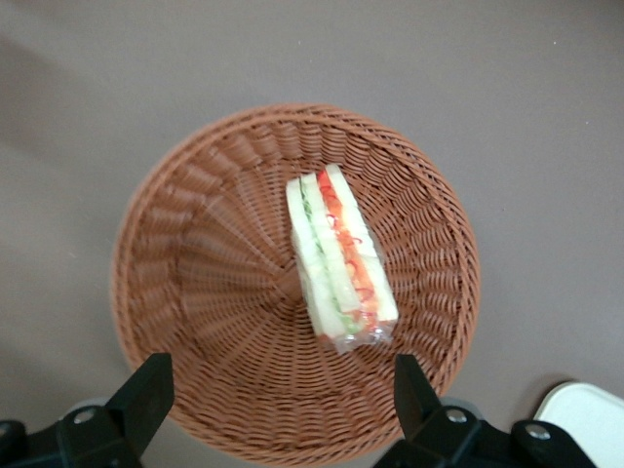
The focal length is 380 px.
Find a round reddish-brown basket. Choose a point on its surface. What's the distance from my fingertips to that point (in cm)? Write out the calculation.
Where the fingertips would meet: pixel (286, 360), depth ≈ 16.3 cm
Round reddish-brown basket: pixel (185, 263), depth ≈ 33.6 cm
Ahead = object depth − fingertip depth = 33.6 − 16.3 = 17.3 cm
Right of the fingertips ≈ -10.2 cm
Down from the fingertips ≈ -3.0 cm
Total distance = √(ahead² + right² + down²) = √(17.3² + (-10.2)² + (-3.0)²) = 20.3 cm
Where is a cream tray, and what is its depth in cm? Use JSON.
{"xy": [590, 409], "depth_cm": 36.4}
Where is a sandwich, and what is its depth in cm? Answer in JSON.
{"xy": [341, 259], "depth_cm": 24.7}
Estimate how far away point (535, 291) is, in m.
0.36
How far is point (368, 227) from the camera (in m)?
0.33
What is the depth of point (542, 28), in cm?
34.2
